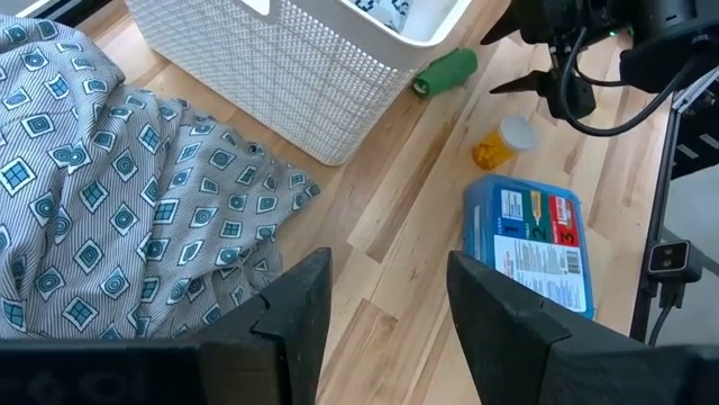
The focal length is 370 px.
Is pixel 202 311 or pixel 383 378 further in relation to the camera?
pixel 383 378

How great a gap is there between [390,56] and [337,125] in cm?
10.6

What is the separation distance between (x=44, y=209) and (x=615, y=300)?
1.901 ft

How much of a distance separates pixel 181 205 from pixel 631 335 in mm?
526

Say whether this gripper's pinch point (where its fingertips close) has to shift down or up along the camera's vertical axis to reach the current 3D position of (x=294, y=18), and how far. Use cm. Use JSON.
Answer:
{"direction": "up", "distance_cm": 13.8}

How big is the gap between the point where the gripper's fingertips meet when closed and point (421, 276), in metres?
0.297

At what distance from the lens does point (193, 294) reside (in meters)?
0.265

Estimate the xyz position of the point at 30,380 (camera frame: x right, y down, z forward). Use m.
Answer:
(-0.032, 0.017, 0.035)

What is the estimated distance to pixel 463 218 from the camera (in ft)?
1.417

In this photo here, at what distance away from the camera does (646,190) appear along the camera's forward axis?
53.7 cm

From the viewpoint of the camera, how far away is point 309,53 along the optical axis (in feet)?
0.832

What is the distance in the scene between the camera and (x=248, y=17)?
0.836ft

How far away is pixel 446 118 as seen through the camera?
47.7 centimetres

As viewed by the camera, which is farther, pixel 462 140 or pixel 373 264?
pixel 462 140

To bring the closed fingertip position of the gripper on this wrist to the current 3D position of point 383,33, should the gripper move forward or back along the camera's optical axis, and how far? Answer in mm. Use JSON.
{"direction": "forward", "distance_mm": 95}

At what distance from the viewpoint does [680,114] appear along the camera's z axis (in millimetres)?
623

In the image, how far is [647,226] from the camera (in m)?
0.513

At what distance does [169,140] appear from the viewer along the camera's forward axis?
0.298m

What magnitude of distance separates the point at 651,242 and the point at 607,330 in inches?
22.22

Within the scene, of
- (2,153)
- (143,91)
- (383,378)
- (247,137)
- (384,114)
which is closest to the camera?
(2,153)

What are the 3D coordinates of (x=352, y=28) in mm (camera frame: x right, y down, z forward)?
(-6, -104, 214)

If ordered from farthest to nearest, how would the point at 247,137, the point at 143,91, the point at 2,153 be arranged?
the point at 247,137 → the point at 143,91 → the point at 2,153

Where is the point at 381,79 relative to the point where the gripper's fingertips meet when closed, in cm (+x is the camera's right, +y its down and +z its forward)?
(0.3, -10.2, 13.0)

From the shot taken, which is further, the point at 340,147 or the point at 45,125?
the point at 340,147

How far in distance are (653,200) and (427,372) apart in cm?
44.1

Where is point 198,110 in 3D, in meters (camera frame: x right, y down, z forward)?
(-0.167, -0.096, 0.369)

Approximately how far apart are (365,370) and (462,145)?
0.961 feet
